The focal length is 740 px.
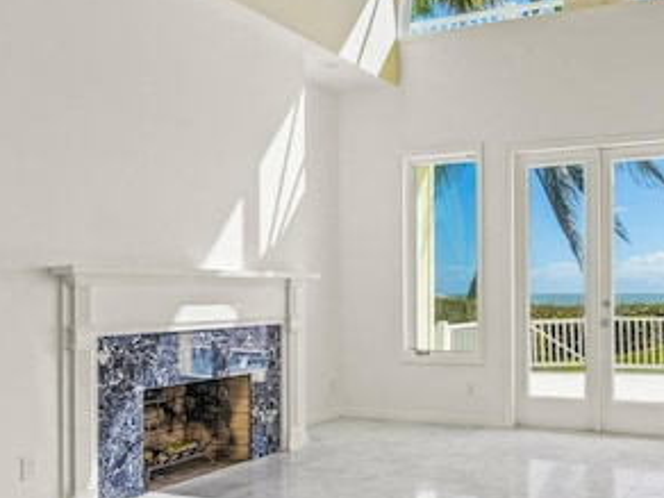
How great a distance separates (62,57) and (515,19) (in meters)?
3.65

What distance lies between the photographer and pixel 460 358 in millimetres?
6416

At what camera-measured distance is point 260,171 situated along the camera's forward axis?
18.7ft

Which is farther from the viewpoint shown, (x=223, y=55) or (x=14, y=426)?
(x=223, y=55)

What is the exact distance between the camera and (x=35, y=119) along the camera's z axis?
421 centimetres

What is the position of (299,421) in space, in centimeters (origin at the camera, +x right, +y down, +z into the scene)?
(-23, 133, 578)

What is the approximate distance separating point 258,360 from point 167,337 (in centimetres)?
91

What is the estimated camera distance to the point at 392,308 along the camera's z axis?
22.2 ft

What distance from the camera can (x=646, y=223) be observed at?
5.64m

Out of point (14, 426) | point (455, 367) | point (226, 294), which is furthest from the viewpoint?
point (455, 367)

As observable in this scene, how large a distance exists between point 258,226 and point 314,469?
1807mm

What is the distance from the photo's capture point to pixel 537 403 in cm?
612

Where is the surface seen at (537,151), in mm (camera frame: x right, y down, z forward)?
(1746, -833, 6152)

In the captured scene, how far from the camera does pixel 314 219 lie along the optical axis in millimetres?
6870

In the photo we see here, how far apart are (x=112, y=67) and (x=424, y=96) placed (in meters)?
2.94

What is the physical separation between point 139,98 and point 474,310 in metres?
3.19

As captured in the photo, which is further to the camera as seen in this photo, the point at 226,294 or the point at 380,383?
the point at 380,383

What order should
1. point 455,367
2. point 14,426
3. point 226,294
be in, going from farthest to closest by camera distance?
1. point 455,367
2. point 226,294
3. point 14,426

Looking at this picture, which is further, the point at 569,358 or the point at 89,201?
the point at 569,358

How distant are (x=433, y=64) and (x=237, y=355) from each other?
3.13 meters

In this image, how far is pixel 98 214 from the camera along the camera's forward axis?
4500 mm

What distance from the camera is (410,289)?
676 centimetres

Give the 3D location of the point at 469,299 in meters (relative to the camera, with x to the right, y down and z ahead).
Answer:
(1.22, 0.44, 6.46)
